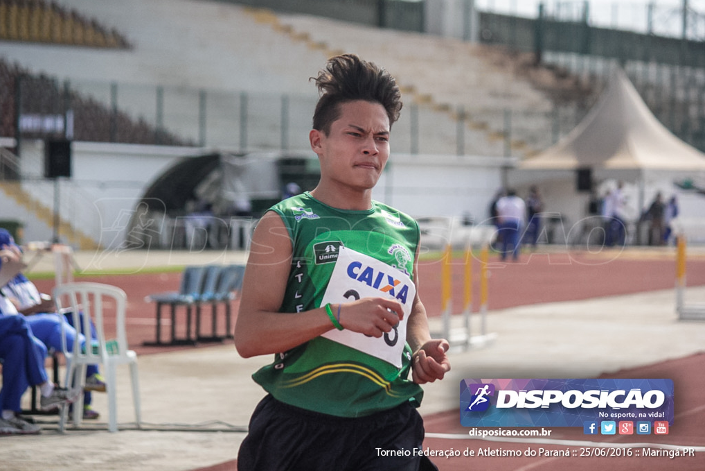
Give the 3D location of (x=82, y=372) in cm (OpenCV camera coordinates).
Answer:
(-193, 98, 780)

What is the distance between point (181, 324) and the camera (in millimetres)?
14672

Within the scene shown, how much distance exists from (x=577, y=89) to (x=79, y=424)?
46.3 m

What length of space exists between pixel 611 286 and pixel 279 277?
18885 mm

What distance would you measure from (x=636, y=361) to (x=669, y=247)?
2663cm

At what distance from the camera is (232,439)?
282 inches

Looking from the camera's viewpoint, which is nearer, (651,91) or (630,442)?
(630,442)

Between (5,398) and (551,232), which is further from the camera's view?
(551,232)

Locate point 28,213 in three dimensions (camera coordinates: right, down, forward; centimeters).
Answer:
(-940, -62, 3153)

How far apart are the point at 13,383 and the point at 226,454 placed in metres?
1.78

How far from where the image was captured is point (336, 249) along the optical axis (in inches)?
123

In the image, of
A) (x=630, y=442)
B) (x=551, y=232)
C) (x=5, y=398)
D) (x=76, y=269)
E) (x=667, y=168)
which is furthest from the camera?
(x=551, y=232)

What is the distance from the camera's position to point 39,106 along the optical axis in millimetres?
32750

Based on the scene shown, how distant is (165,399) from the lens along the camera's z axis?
28.8ft

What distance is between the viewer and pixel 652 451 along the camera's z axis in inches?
227

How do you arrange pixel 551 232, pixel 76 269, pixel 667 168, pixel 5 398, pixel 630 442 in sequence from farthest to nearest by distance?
pixel 551 232 > pixel 667 168 > pixel 76 269 > pixel 5 398 > pixel 630 442

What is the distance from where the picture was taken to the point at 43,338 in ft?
26.5

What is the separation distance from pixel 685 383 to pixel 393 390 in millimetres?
6334

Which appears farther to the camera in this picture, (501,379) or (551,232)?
(551,232)

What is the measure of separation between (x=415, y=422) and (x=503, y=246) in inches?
1072

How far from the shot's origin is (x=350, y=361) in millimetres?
3088

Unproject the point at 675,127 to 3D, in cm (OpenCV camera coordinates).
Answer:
(1495, -497, 5038)

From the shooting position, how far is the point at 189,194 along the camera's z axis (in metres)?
33.4
